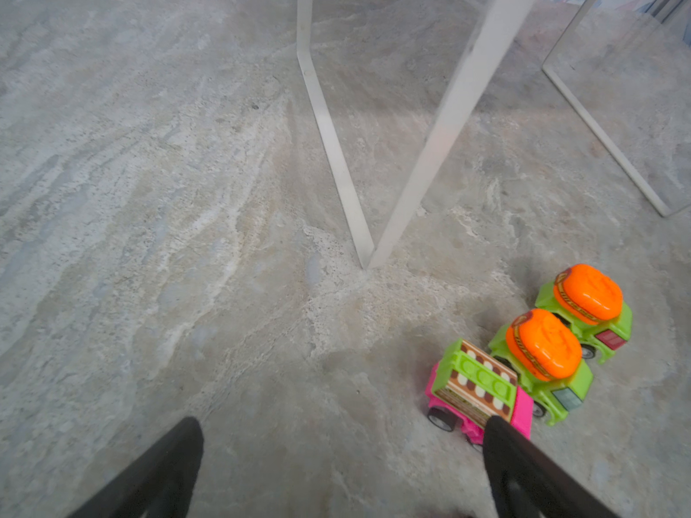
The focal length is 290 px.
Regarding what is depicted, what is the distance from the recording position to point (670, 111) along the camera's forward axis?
0.358 meters

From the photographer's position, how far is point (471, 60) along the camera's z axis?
0.077m

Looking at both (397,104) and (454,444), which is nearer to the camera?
(454,444)

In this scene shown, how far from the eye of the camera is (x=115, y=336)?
13.5cm

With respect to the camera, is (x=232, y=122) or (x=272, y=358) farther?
(x=232, y=122)

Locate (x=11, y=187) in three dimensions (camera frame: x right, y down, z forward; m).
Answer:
(-0.182, -0.036, 0.158)

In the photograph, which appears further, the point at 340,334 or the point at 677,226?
the point at 677,226

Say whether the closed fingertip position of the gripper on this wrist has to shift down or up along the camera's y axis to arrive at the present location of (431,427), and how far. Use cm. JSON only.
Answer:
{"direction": "down", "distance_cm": 2.6}

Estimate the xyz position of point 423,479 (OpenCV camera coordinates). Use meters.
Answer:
(0.036, 0.095, 0.133)

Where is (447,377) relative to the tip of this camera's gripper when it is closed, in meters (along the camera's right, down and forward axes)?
(0.045, -0.005, 0.031)

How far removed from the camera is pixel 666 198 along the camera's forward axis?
27.5cm

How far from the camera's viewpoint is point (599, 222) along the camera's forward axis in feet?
0.787

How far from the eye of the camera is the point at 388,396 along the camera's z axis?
147 mm

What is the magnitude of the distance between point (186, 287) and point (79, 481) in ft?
0.265

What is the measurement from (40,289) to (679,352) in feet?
1.240

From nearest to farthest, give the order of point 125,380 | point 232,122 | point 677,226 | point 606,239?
point 125,380
point 232,122
point 606,239
point 677,226

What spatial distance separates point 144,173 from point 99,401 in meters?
0.120

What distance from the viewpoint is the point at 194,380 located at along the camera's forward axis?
0.437 feet

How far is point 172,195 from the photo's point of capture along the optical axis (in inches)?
6.87

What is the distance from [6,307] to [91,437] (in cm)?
7.2

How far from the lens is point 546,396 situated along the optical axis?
14.4cm

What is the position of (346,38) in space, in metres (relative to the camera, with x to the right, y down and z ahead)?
(0.000, -0.204, 0.291)

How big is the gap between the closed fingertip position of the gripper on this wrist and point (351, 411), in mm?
50

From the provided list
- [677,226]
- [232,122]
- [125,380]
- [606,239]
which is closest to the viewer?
[125,380]

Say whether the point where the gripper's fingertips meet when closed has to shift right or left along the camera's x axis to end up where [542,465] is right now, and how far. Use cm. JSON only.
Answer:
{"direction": "right", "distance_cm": 5.0}

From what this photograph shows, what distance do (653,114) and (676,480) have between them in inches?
14.88

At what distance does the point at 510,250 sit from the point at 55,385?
0.859 ft
